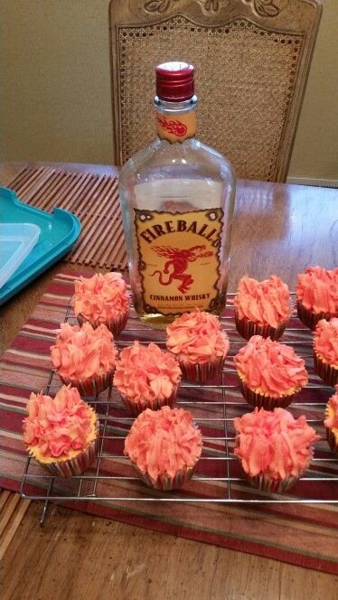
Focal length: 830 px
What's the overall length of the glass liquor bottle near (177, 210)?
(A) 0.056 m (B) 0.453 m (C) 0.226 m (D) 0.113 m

C

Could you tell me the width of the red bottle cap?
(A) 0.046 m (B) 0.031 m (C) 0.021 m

B

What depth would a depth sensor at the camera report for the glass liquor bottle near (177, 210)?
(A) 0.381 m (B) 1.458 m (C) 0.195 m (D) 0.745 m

D

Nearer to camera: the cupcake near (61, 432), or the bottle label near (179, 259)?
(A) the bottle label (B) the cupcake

B

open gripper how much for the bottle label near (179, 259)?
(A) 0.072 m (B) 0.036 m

A

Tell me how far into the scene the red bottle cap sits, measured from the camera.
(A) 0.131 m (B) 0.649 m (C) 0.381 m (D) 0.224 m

B

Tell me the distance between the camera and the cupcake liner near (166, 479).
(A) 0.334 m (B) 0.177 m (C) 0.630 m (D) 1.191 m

C

